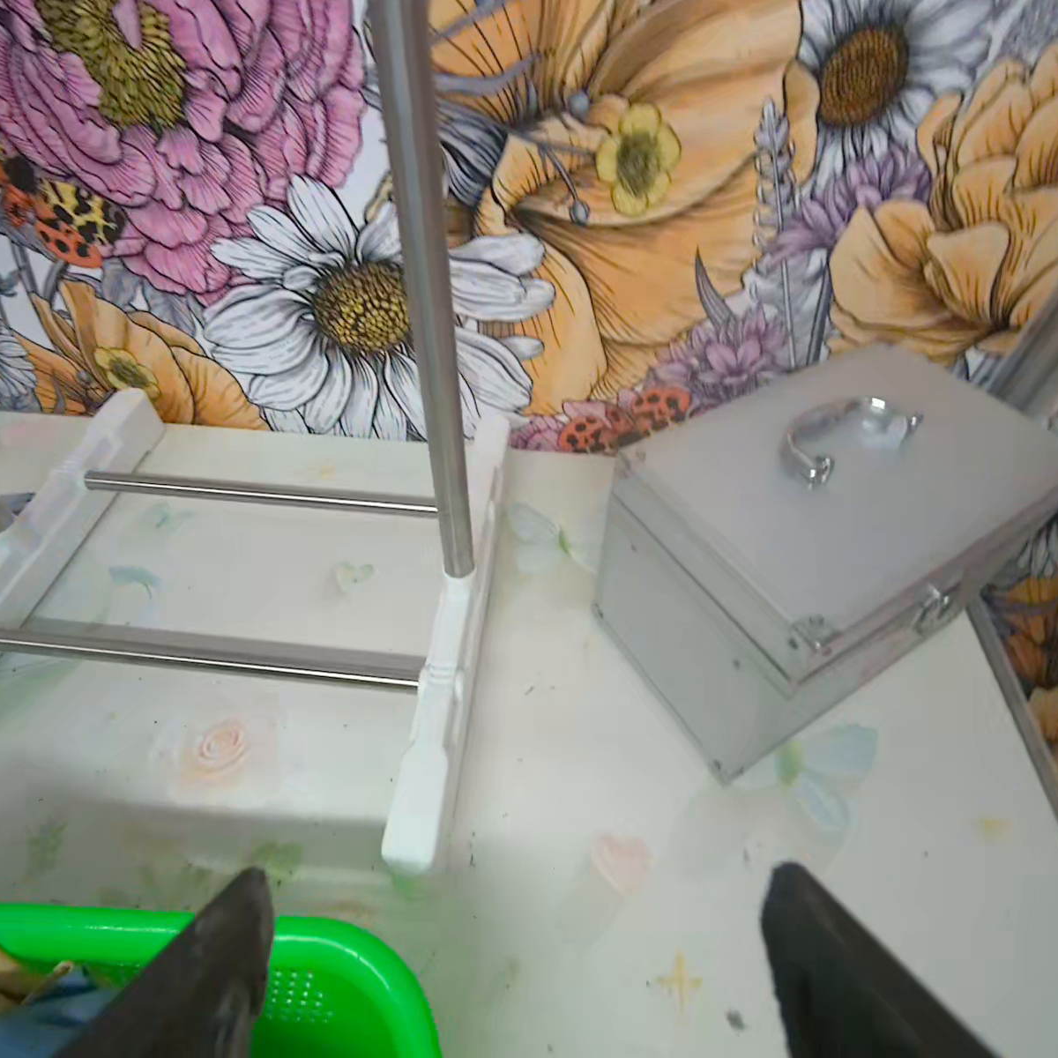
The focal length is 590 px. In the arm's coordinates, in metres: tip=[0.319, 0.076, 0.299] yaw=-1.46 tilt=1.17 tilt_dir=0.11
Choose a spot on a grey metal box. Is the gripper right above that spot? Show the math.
Grey metal box: pixel (818, 516)
Spot straight below the gripper: (519, 1038)
Gap right in the image ≈ 0.168 m
Gap up in the image ≈ 0.212 m
Image right, in the arm's axes = (cos(yaw), sin(yaw)) = (cos(-1.46), sin(-1.46)) = (0.111, -0.994)
Image up, in the arm's axes = (-sin(yaw), cos(yaw)) = (0.994, 0.111)
Move = gap right × image right + gap up × image up = 0.168 × (0.111, -0.994) + 0.212 × (0.994, 0.111) = (0.229, -0.143) m
New position = tip + move = (0.319, 0.076) + (0.229, -0.143) = (0.548, -0.067) m
Length of the move = √(0.229² + (-0.143)²) = 0.270 m
Lined up (within 0.02 m)? 0.270 ≥ 0.02, so no
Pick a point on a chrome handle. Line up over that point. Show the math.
Chrome handle: pixel (889, 424)
Spot straight below the gripper: (519, 1038)
Gap right in the image ≈ 0.231 m
Gap up in the image ≈ 0.279 m
Image right, in the arm's axes = (cos(yaw), sin(yaw)) = (cos(-1.46), sin(-1.46)) = (0.111, -0.994)
Image up, in the arm's axes = (-sin(yaw), cos(yaw)) = (0.994, 0.111)
Move = gap right × image right + gap up × image up = 0.231 × (0.111, -0.994) + 0.279 × (0.994, 0.111) = (0.303, -0.199) m
New position = tip + move = (0.319, 0.076) + (0.303, -0.199) = (0.622, -0.123) m
Length of the move = √(0.303² + (-0.199)²) = 0.363 m
Already lined up (within 0.02 m)? 0.363 ≥ 0.02, so no
